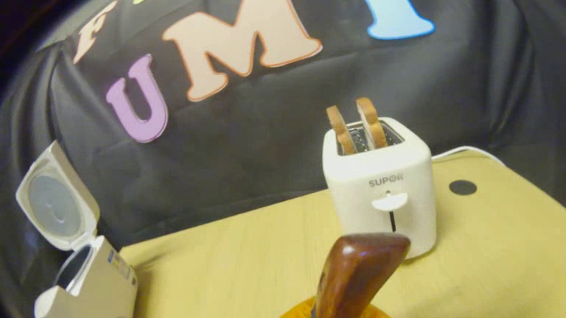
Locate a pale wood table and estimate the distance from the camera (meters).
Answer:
(528, 287), 0.116 meters

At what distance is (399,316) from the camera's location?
0.18 m

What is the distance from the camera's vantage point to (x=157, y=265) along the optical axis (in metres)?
0.49

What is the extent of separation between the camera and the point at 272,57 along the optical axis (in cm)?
55.5

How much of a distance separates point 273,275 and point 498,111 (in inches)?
27.41

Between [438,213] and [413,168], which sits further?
[438,213]

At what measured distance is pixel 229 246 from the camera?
1.493 ft

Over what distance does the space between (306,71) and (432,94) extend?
0.31m

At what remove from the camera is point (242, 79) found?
23.12 inches

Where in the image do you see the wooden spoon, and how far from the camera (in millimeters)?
(354, 280), 71 millimeters

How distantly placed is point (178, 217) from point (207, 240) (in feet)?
1.07

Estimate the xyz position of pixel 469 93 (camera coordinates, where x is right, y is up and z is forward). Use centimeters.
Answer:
(44.4, 22.3, 44.4)

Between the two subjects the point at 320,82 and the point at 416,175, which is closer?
the point at 416,175

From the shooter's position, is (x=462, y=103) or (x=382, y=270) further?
(x=462, y=103)

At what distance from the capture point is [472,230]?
24.7cm

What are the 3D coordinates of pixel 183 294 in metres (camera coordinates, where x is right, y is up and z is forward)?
(-0.207, -0.270, 0.353)

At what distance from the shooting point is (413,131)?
20.52 inches

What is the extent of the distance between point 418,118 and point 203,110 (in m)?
0.56

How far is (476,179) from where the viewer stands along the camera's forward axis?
0.35 m
